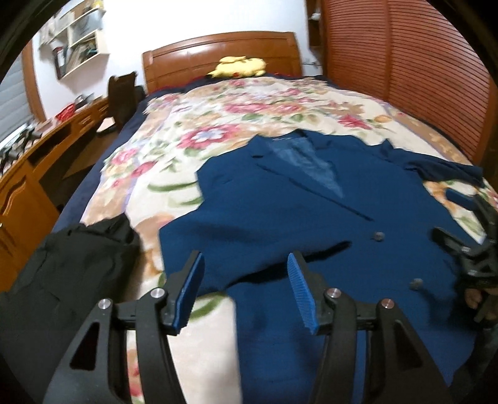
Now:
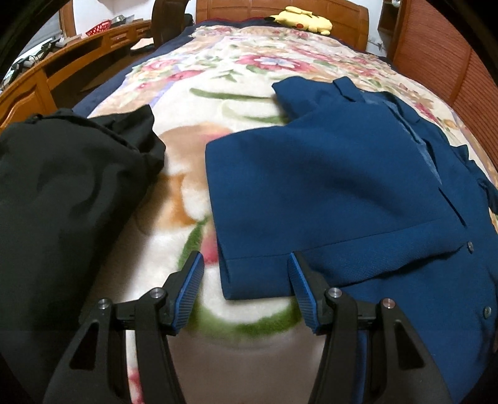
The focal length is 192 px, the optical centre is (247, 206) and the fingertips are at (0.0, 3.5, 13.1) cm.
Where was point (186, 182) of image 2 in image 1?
[153, 252]
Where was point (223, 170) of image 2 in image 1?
[169, 244]
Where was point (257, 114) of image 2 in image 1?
[189, 198]
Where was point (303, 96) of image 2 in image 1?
[216, 175]
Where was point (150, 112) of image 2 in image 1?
[126, 217]
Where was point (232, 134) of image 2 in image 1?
[173, 220]
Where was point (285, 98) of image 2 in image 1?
[202, 183]
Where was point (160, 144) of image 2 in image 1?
[136, 236]
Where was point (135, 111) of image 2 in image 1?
[118, 216]
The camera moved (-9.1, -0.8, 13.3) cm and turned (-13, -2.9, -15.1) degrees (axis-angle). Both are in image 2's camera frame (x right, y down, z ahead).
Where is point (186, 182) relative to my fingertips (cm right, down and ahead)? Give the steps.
Same point in image 1: (153, 252)
Lens distortion: too large to triangulate
Depth ≈ 14.9 cm
Right of the camera ≈ -4.9 cm
Down from the camera ≈ -1.9 cm
Offset = (right, down, depth) - fingertips = (-4.9, -1.9, 14.9) - (0.0, 3.5, 13.1) = (-4.9, -5.4, 1.8) cm
Between the fingers? no
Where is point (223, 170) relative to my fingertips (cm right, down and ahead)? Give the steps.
Same point in image 1: (169, 244)
Lens distortion: too large to triangulate
Depth ≈ 13.7 cm
Right of the camera = (x - centre x) × depth / focal length = (223 - 247) × 13.7 / 192 = -1.7 cm
Down from the camera = (y - centre y) × depth / focal length = (170 - 206) × 13.7 / 192 = -2.6 cm
Offset = (right, down, depth) - fingertips = (-1.7, -2.6, 13.7) - (0.0, 3.5, 13.1) = (-1.7, -6.1, 0.6) cm
Between the fingers? no
